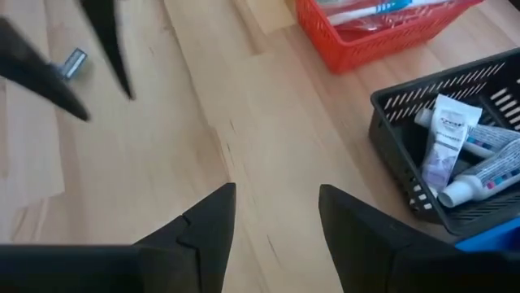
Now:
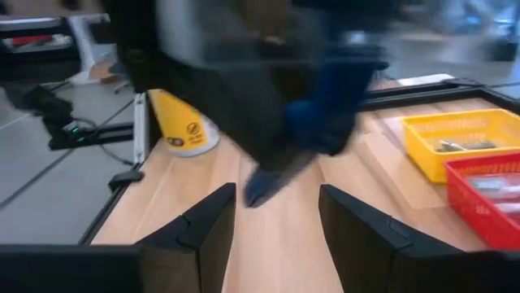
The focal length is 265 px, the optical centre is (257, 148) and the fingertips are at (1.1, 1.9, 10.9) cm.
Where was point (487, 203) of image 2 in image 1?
[322, 18]
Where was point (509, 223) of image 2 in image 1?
[335, 37]
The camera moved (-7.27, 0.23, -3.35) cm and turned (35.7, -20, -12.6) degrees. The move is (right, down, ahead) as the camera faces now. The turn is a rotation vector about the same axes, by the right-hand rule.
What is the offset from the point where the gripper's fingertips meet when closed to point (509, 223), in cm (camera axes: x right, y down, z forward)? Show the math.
Same point in image 1: (335, 37)
Lens distortion: small
Corrected for the turn = (335, 37) rotated by (-35.7, 20, 12.6) degrees = (456, 240)
Parallax in x = 456 - 509 = -53 px
Pixels from centre = 456 - 257 = 199 px
Depth = (focal length * move right - pixels from centre * move ahead) / parallax = (265 * (-7.27) - 199 * (-3.35)) / (-53) = (-1926.55 - (-666.65)) / (-53) = -1259.9 / (-53) = 23.8 cm
Right of the camera: about 22.8 cm
Down from the camera: about 6.8 cm
From the fingertips = (right, down, depth) - fingertips = (22.8, 6.8, 23.8) - (1.1, 1.9, 10.9) = (21.7, 4.9, 12.9) cm
If I closed now, would that point be between the fingertips? no
